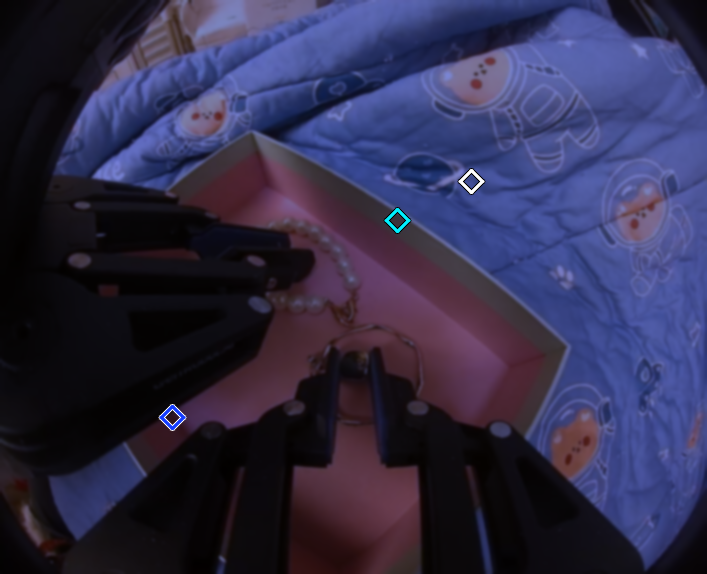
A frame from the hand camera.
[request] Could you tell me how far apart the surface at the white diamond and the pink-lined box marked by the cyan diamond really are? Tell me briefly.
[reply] I'd say 92 millimeters.
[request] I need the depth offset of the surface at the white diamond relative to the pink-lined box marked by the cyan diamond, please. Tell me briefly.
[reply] The gap is 53 millimeters.
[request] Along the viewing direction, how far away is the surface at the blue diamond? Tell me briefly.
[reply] The camera is 111 millimeters from the surface at the blue diamond.
